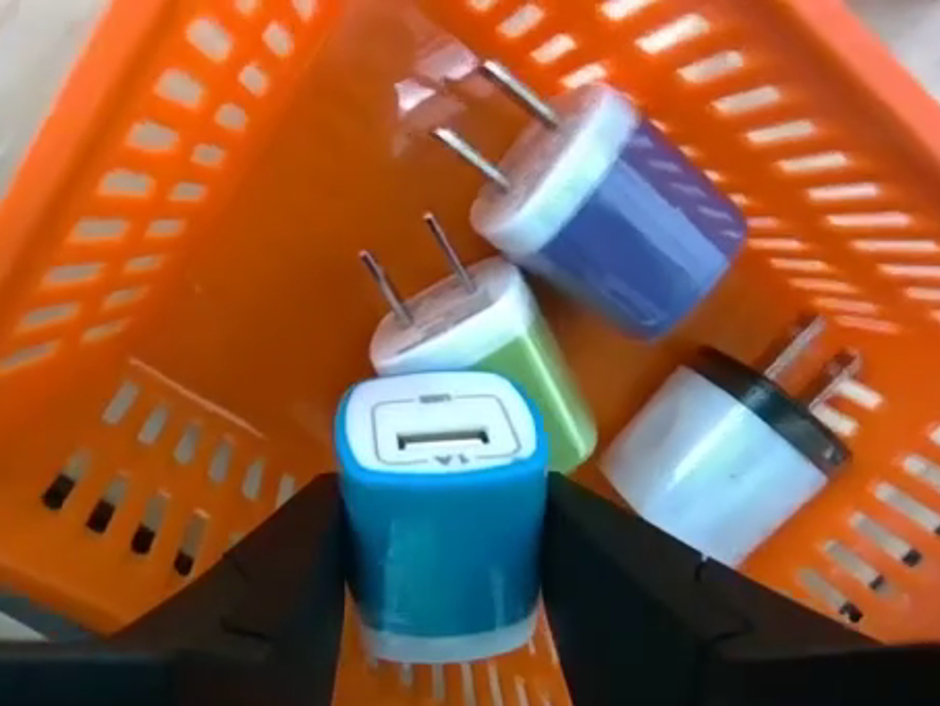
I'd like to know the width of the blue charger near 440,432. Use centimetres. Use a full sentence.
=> The breadth of the blue charger near 440,432 is about 2.4 centimetres.
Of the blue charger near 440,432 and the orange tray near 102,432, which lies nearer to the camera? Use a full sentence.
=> Comparing the blue charger near 440,432 with the orange tray near 102,432, the nearer to the camera is the blue charger.
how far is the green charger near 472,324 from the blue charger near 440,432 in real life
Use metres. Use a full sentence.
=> The distance separating the blue charger near 440,432 and the green charger near 472,324 is roughly 0.025 metres.
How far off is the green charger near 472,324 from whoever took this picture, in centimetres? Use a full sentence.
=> In this image, the depth of the green charger near 472,324 is roughly 10.3 centimetres.
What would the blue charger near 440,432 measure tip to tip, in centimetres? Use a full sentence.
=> At full length, the blue charger near 440,432 measures close to 3.9 centimetres.
